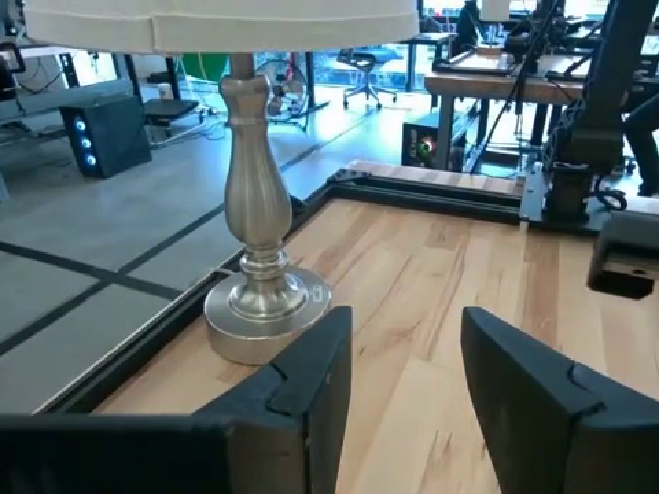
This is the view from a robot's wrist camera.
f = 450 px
1. Quick one: the spot at pixel column 542, row 194 or the spot at pixel column 286, row 154, which is farther out from the camera? Return JSON.
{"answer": "spot at pixel column 286, row 154"}
2. Quick one: the spot at pixel column 623, row 376 or the spot at pixel column 467, row 336, which is farther out from the camera? Return JSON.
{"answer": "spot at pixel column 623, row 376"}
3. Quick one: the spot at pixel column 35, row 180 or the spot at pixel column 295, row 81, which is farther out from the camera? Return JSON.
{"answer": "spot at pixel column 295, row 81"}
4. I want to know how far the spot at pixel column 416, row 187 is from the camera. [centimetres] Return JSON.
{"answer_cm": 74.7}
5. Give the 3D distance separating the spot at pixel column 623, row 376 and the spot at pixel column 542, row 194. [centimetres] Return JSON.
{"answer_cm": 36.3}
